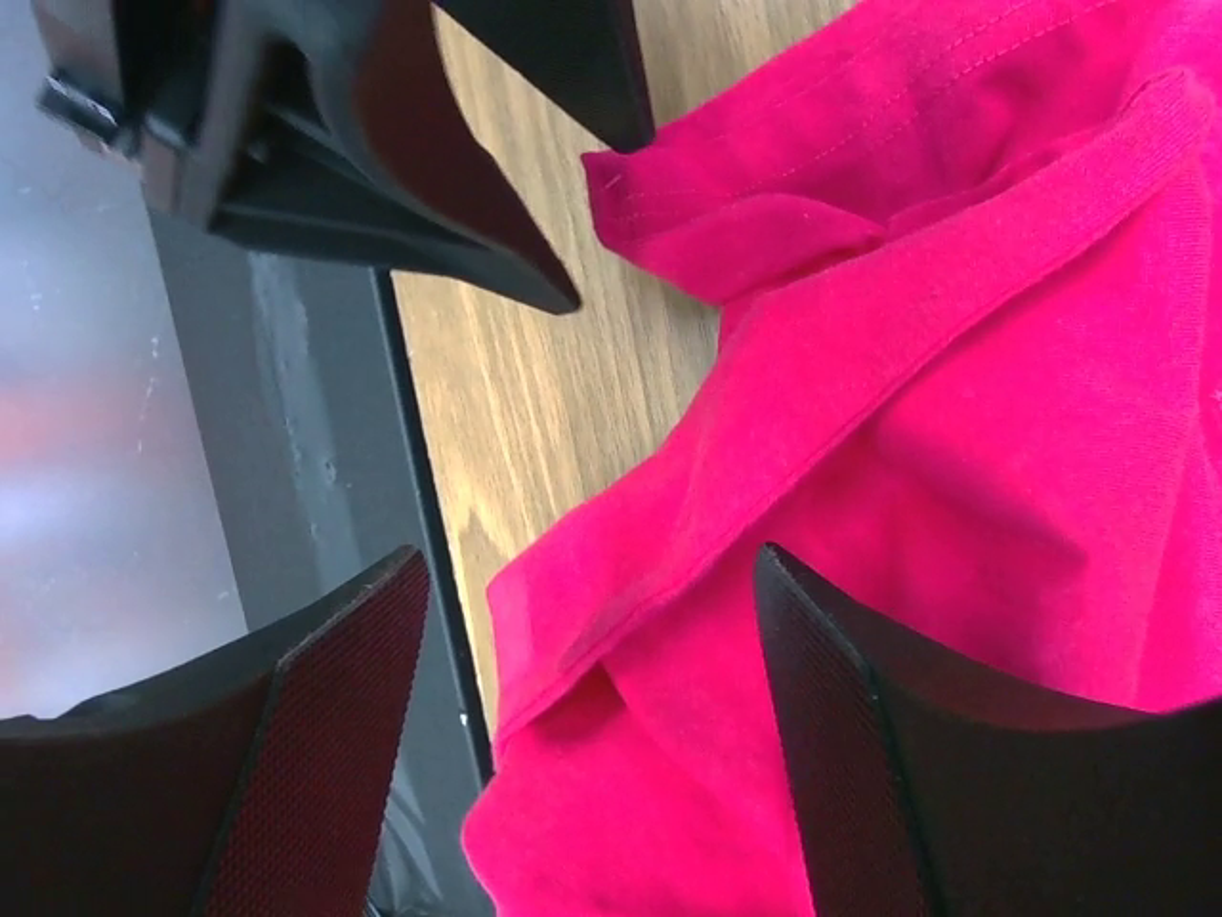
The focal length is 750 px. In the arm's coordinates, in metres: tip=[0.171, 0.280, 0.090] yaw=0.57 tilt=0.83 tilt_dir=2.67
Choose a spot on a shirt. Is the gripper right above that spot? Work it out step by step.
Shirt: pixel (955, 383)
Going straight down, the gripper lands at: (640, 532)
Offset right in the image ≈ 0.065 m
Offset up in the image ≈ 0.037 m
Image right, in the arm's axes = (cos(yaw), sin(yaw)) = (cos(0.57), sin(0.57)) = (0.842, 0.540)
Image up, in the arm's axes = (-sin(yaw), cos(yaw)) = (-0.540, 0.842)
Move = offset right · image right + offset up · image up = 0.065 · (0.842, 0.540) + 0.037 · (-0.540, 0.842) = (0.035, 0.066) m
New position = tip + move = (0.171, 0.280) + (0.035, 0.066) = (0.206, 0.346) m
Length of the move = √(0.035² + 0.066²) = 0.075 m
Lined up (within 0.02 m)? 0.075 ≥ 0.02, so no
